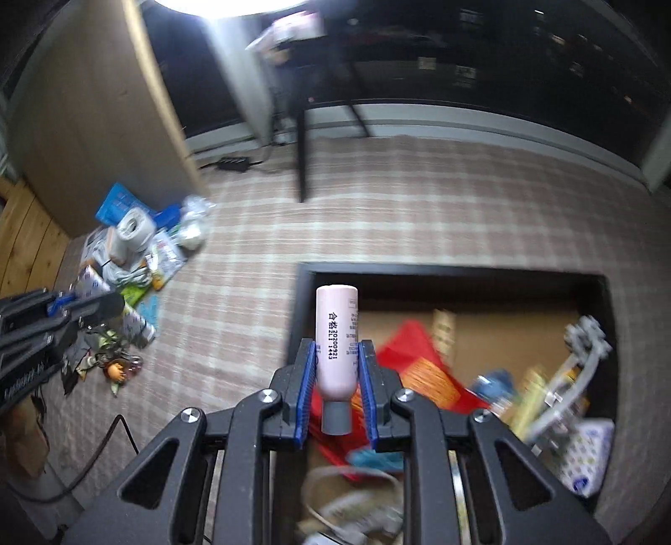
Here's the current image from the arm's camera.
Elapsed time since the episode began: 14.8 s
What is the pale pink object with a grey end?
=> It is a small plastic tube or bottle with a grey cap.
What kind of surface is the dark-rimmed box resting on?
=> A checked cloth
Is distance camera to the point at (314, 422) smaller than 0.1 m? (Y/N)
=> N
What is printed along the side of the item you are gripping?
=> Dark characters and numbers
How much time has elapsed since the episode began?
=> 14.8 s
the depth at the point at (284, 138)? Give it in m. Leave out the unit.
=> 0.353
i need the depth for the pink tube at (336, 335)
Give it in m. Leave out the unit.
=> 0.105
